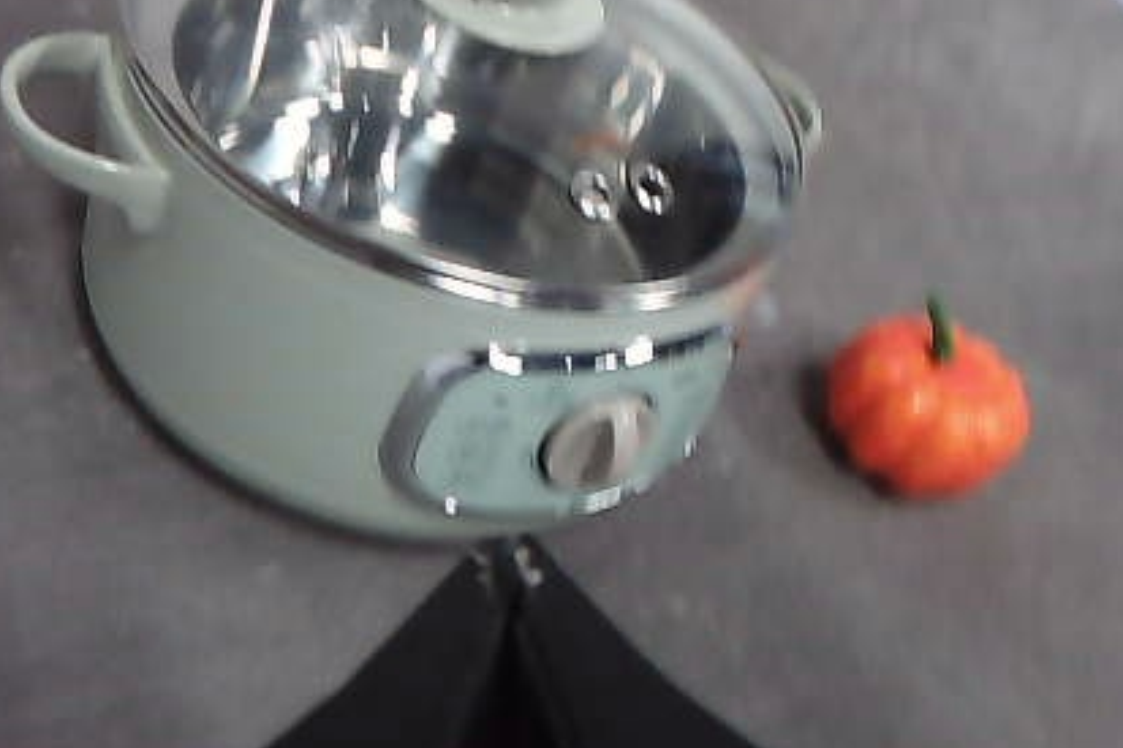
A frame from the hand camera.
Could the gripper sweep through the whole right half of the photo and hit the pumpkin?
=> yes
Suppose the length of the pot near 297,354 minus the length of the pumpkin came out below zero. Must something have gone wrong?
=> yes
If the pumpkin swapped spots with whatever lies at the centre of the frame, would the pumpkin head right or left?
=> left
Suppose a fan blew on the pot near 297,354 from the side that faces the centre of the picture. Which way would it get pushed, right or left?
=> left
If the photo were rotated a quarter turn counterclockwise, would the pot near 297,354 end up nearer the bottom or top?
=> bottom
A tally swapped the sizes of the two items. Which item, the pot near 297,354 or the pumpkin, did it record as the large one?
=> the pumpkin
